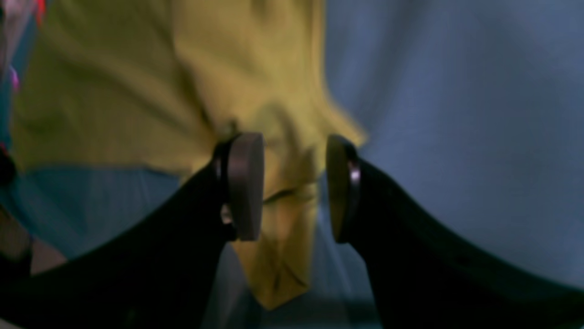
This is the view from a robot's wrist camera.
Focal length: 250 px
Measured from the camera, the spot at pixel (563,216) is 10.6 cm away.
The spot at pixel (444,114) lies at roughly 12.8 cm from the camera.
The z-distance from the camera to the spot at pixel (485,196) is 11.9 cm.
Comparing how far the spot at pixel (246,280) and the spot at pixel (379,136) are from the camera, the farther is the spot at pixel (246,280).
The straight-line distance between the spot at pixel (379,136) and the spot at pixel (485,196) is 5.8 cm.
The camera is separated from the spot at pixel (369,97) by 14.4 cm.
The z-distance from the camera to the spot at pixel (501,158) is 11.7 cm.
